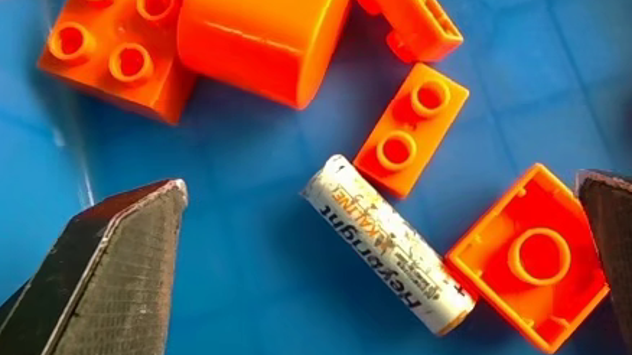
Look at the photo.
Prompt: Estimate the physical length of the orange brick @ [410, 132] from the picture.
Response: 0.030 m.

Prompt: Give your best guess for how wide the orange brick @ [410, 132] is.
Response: 0.015 m.

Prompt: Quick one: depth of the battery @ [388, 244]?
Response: 0.126 m.

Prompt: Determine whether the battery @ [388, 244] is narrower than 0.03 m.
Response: Yes.

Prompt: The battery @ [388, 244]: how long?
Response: 0.046 m.

